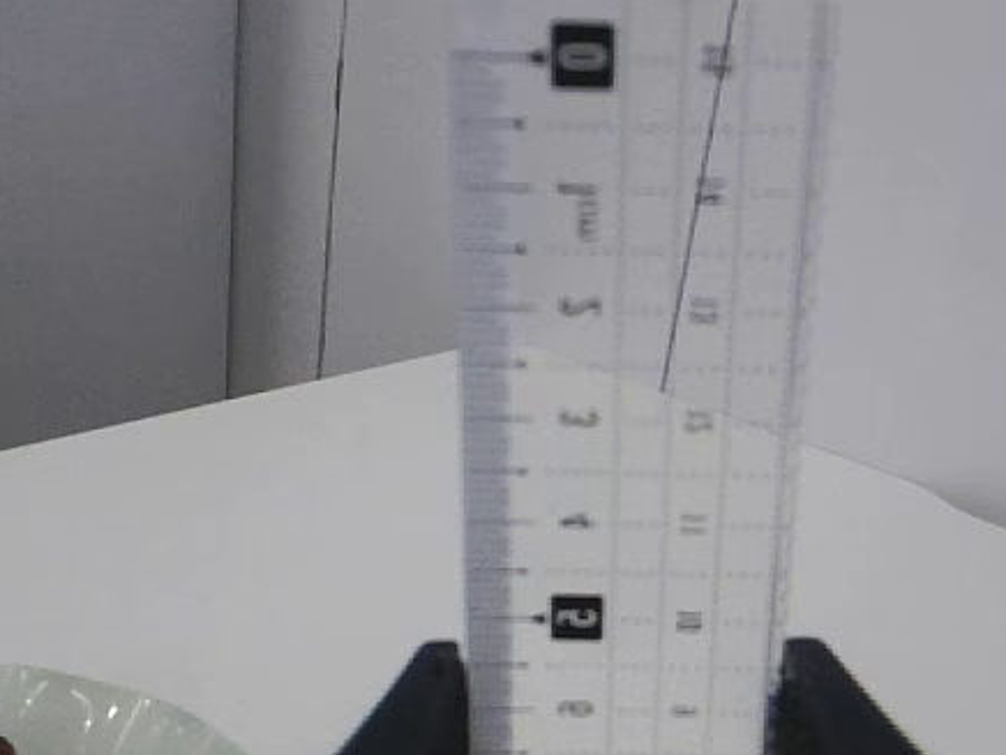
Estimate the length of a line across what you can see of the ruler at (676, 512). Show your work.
True size ~ 3.1 cm
Edge pixels: (464, 512), (792, 512)
Apparent size = 792 - 464 = 328 px
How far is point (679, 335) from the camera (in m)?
0.100
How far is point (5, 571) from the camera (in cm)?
55.0
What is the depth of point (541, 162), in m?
0.094
